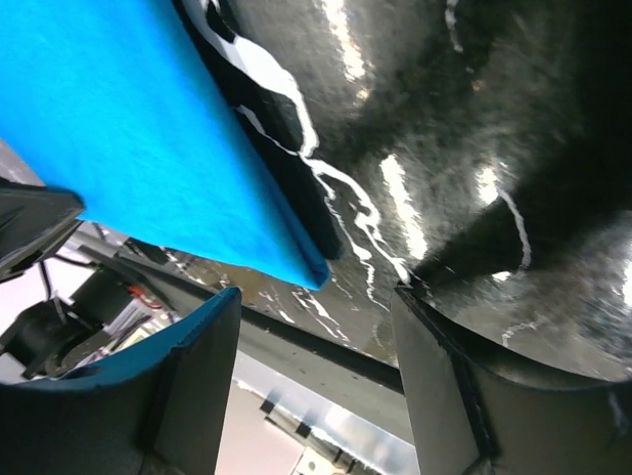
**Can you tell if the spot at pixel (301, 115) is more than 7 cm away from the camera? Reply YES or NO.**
YES

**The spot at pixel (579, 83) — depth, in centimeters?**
6.2 cm

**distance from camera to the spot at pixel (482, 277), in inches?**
4.5 in

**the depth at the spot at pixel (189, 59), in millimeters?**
97 mm

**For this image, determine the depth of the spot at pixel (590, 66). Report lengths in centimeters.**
6.0 cm

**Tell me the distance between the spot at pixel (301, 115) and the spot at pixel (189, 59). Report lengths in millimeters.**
30 mm

